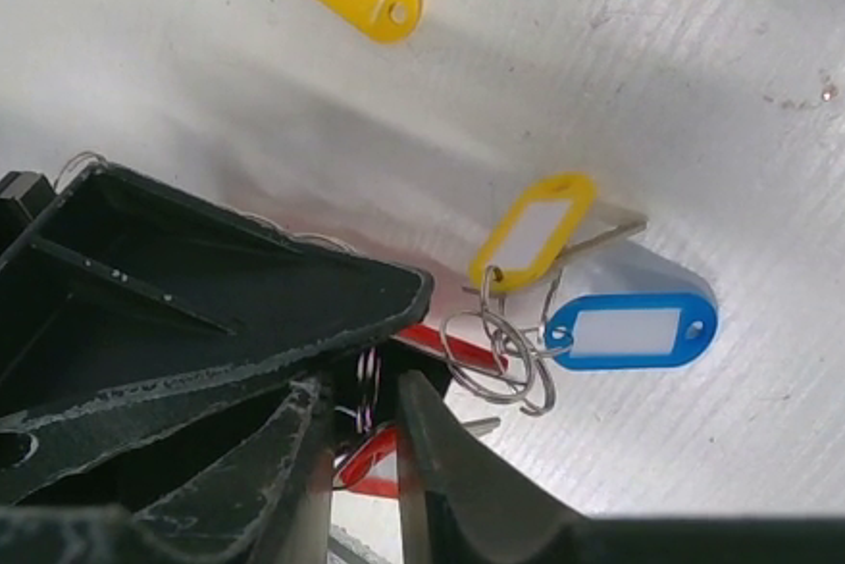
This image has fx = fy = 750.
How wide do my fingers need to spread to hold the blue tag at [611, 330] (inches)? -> 0.8
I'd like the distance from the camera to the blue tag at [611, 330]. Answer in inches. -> 8.5
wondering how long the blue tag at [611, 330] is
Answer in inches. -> 1.8
